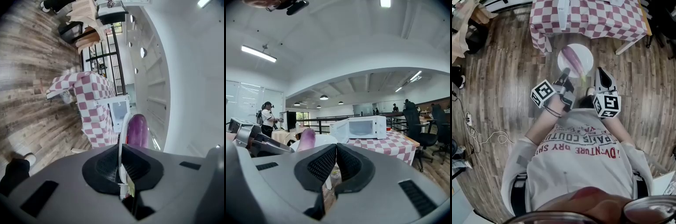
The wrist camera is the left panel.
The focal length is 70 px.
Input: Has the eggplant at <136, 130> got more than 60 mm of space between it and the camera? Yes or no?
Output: yes
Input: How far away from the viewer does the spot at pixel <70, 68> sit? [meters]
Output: 1.129 m, roughly.
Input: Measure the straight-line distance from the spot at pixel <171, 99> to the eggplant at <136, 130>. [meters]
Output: Roughly 1.938 m in a straight line.
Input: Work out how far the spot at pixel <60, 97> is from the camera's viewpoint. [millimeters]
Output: Maybe 913 mm.
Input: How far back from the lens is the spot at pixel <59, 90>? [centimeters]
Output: The depth is 54.0 cm.
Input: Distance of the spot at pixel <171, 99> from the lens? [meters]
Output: Looks like 1.311 m.
